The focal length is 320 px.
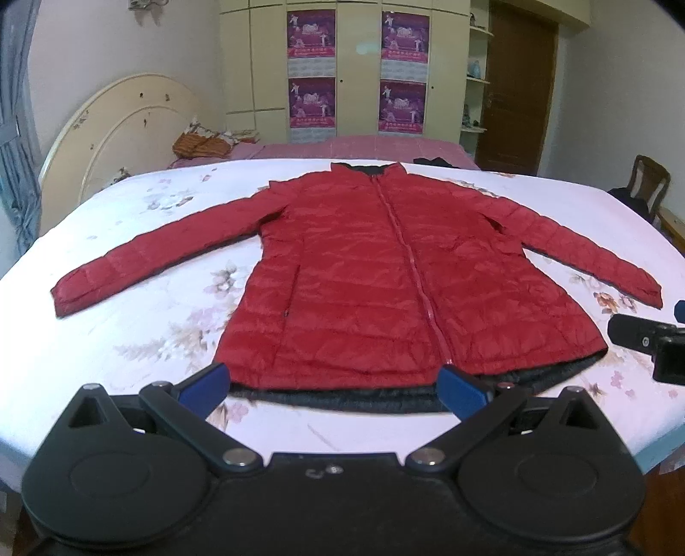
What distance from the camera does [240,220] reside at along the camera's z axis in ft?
1.757

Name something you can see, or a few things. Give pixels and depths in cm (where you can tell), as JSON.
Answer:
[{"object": "chair", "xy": [646, 180]}, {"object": "white floral bedsheet", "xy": [189, 299], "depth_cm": 40.2}, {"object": "red quilted puffer jacket", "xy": [364, 273], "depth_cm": 42.5}, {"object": "cream headboard", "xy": [120, 128], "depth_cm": 116.7}, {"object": "pink bed", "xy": [364, 147], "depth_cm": 194.3}, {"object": "brown door", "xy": [513, 94], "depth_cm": 249.4}]

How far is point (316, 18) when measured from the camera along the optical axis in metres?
1.917

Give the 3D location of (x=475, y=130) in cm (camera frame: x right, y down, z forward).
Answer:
(130.1, -149.6, 258.4)

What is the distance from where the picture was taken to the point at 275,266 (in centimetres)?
43.7

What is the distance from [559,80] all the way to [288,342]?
3.819m

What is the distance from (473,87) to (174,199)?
10.112ft

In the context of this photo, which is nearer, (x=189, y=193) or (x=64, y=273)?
(x=64, y=273)

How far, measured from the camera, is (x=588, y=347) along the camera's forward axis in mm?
314

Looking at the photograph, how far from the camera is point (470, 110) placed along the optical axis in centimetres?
268.0

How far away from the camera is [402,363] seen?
312 millimetres

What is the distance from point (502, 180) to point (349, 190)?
0.507 metres

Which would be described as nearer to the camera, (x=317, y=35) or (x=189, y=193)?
(x=189, y=193)

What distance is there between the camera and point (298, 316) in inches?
14.16

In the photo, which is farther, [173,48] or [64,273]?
[173,48]

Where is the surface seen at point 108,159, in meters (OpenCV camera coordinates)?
(-1.093, -0.609, 1.140)

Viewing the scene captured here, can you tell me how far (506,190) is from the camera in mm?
761

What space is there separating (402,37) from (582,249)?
2.453 metres
